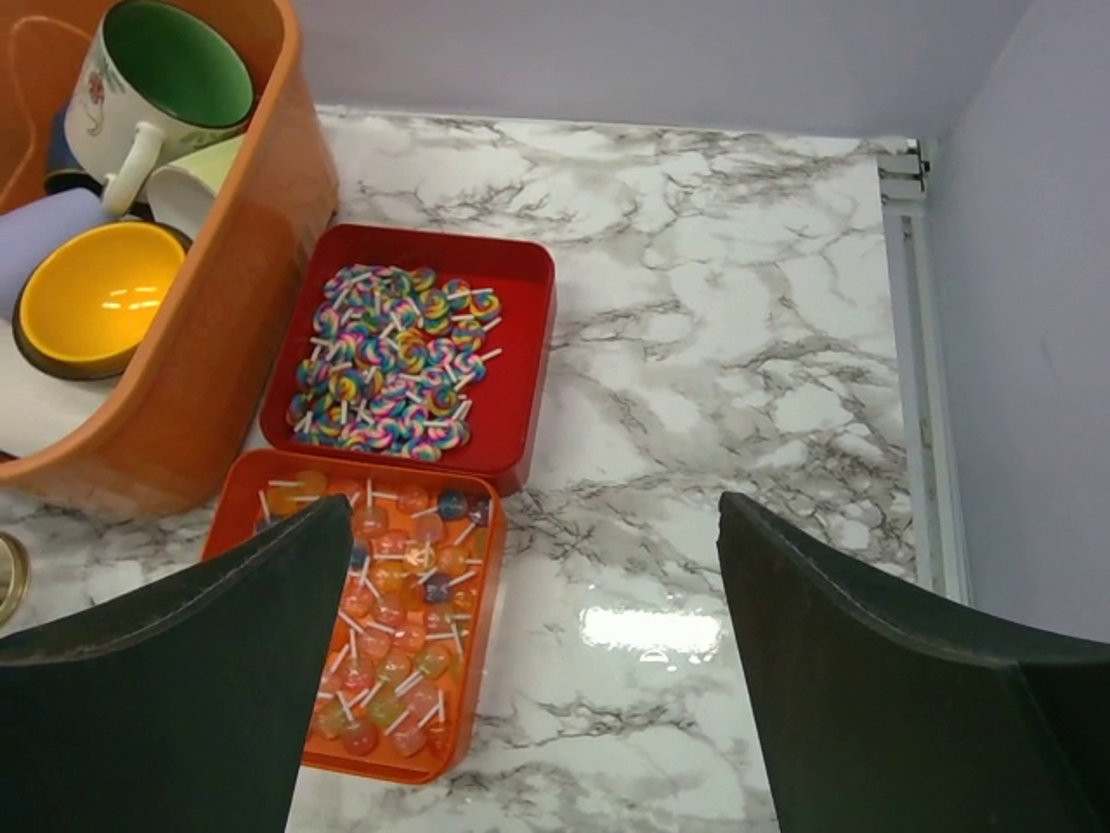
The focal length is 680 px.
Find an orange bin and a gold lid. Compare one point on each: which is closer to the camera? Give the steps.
Orange bin: pixel (156, 452), depth ≈ 40.7 cm
Gold lid: pixel (13, 554), depth ≈ 48.4 cm
Comparison: 40.7 < 48.4
Closer: orange bin
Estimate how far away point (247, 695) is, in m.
0.101
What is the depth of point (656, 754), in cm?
43.3
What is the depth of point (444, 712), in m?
0.436
